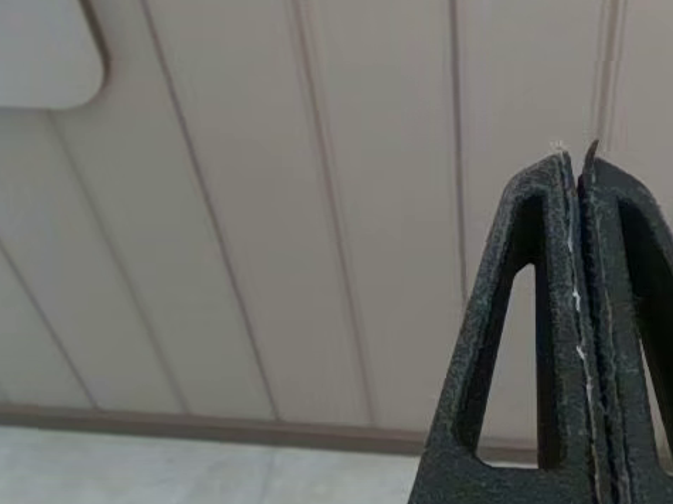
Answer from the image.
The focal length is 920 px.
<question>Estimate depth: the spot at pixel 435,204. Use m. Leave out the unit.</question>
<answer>0.797</answer>
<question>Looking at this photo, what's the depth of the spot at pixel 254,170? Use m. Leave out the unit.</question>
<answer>0.807</answer>
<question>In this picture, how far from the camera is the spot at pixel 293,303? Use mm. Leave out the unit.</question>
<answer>938</answer>
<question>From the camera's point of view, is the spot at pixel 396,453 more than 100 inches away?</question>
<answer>no</answer>
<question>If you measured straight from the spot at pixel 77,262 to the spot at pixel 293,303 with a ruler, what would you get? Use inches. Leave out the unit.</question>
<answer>8.2</answer>
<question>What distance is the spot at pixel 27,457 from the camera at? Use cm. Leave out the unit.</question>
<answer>115.7</answer>
